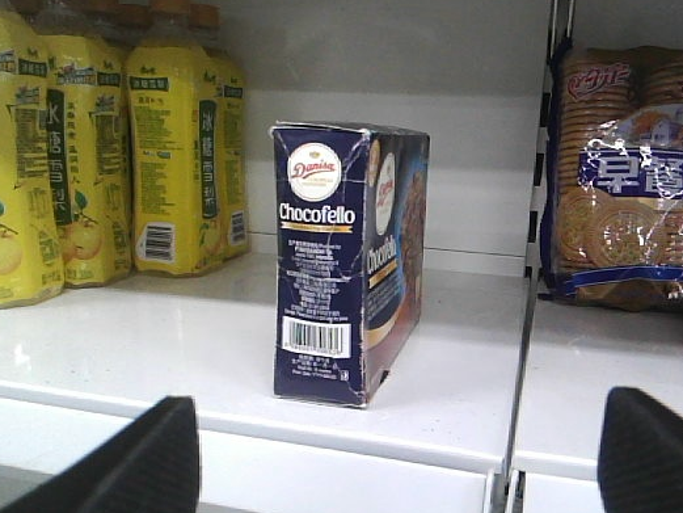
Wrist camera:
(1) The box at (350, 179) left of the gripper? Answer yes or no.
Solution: Yes
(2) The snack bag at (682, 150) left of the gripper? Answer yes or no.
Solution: No
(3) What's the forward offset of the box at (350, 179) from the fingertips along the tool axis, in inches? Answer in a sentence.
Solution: The axial distance from the jaws to the box at (350, 179) is 6.2 in.
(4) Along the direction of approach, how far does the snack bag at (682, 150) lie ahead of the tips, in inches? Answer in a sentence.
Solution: The forward distance from the fingertips along the gripper's pointing direction to the snack bag at (682, 150) is 13.4 in.
